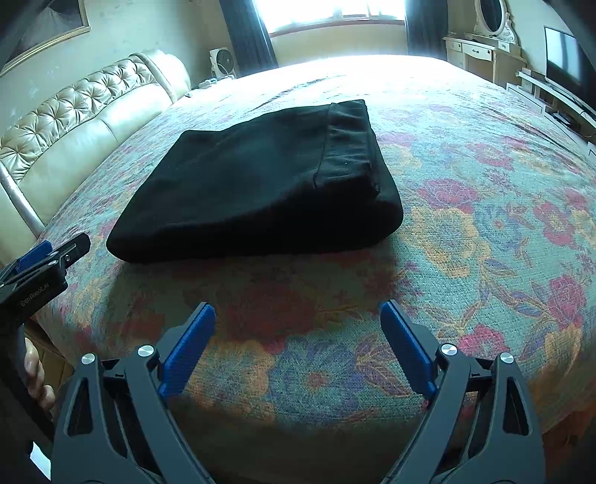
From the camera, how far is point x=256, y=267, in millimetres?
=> 185 mm
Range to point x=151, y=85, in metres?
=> 1.075 m
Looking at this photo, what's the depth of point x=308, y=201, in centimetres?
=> 15.5 cm
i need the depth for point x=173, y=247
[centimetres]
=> 18.0 cm
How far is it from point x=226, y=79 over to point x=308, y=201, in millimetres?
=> 2328 mm
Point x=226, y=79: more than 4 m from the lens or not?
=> no
